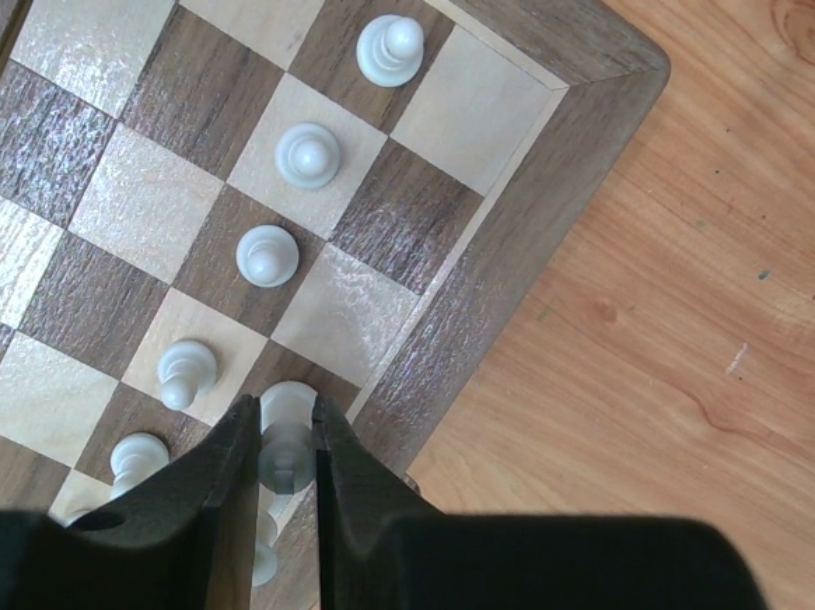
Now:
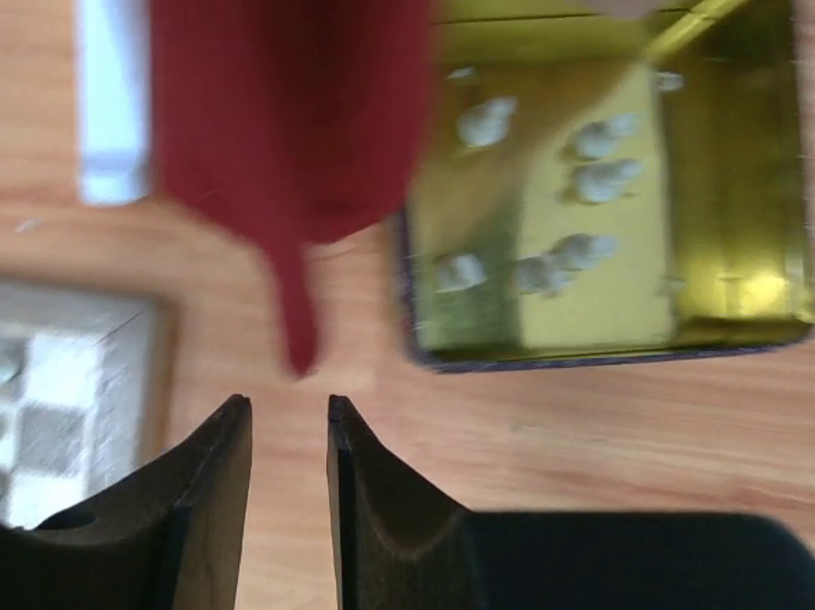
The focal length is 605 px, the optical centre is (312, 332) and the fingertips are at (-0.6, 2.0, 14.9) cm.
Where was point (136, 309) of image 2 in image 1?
[641, 61]
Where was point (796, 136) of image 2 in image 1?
out of view
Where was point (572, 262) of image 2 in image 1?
out of view
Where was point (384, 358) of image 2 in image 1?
out of view
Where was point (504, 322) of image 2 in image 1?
out of view
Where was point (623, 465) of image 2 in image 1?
out of view
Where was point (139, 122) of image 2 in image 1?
out of view
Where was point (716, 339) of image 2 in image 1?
out of view
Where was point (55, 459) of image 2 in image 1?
[391, 257]
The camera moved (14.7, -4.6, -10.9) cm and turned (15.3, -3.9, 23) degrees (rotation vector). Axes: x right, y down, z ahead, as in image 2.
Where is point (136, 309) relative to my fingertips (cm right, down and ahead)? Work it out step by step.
Same point in image 1: (641, 61)
Lens distortion: small
Corrected for the turn = (641, 61) rotated by (-15.3, 3.9, -23) degrees = (564, 125)
Disparity in x = 564 - 136 = 428 px
Pixels from centre = 564 - 312 = 252 px
Depth = (focal length × move right - pixels from centre × move ahead) / disparity = (605 × 14.7 - 252 × (-10.9)) / 428 = (8893.5 - (-2746.8)) / 428 = 11640.3 / 428 = 27.2 cm
Right of the camera = (x - centre x) × depth / focal length = (136 - 312) × 27.2 / 605 = -7.9 cm
Down from the camera = (y - centre y) × depth / focal length = (309 - 332) × 27.2 / 605 = -1.0 cm
Offset = (right, down, depth) - fingertips = (-7.9, -1.0, 27.2) - (-0.6, 2.0, 14.9) = (-7.3, -3.0, 12.3) cm
Between the fingers? no
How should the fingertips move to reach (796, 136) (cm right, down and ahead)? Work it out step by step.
Same point in image 1: out of view, so can't triangulate
Depth by eye ≈ 25.4 cm
Right of the camera ≈ 20.6 cm
Down from the camera ≈ -8.4 cm
Offset = (right, down, depth) - fingertips = (20.6, -8.4, 25.4) - (-0.6, 2.0, 14.9) = (21.2, -10.4, 10.5) cm
Between the fingers? no
